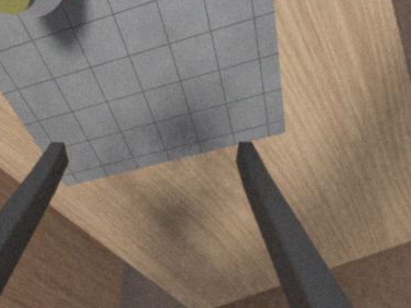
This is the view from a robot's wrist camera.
depth at the point at (303, 126) (m) = 0.416
depth at the point at (66, 291) (m) = 0.718
depth at the point at (227, 232) (m) = 0.543
depth at the point at (255, 107) (m) = 0.385
depth at the point at (273, 135) (m) = 0.420
depth at the point at (57, 85) (m) = 0.326
